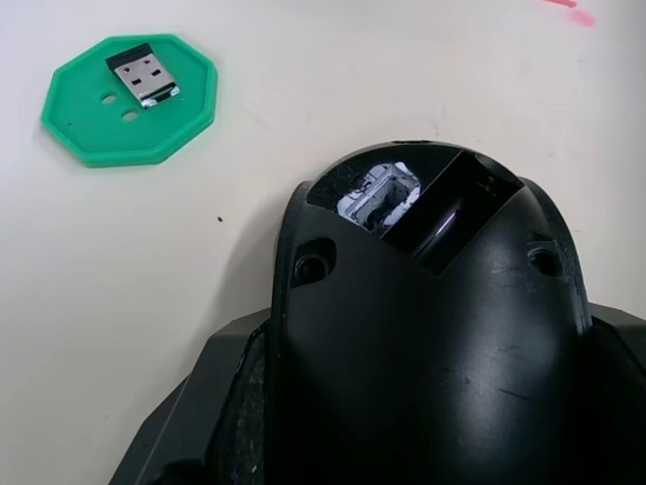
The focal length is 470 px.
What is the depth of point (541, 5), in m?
0.165
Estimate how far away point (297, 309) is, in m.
0.082
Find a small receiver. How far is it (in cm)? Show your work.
Position in the image: (142, 74)
Opposite edges: (126, 87), (160, 63)
Apparent size = √((160 − 126)² + (87 − 63)²) = 42 px
Real size ≈ 1.3 cm
Depth = focal length × real size / apparent size = 470 × 1.3 / 42 = 14.5 cm
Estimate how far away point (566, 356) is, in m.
0.080
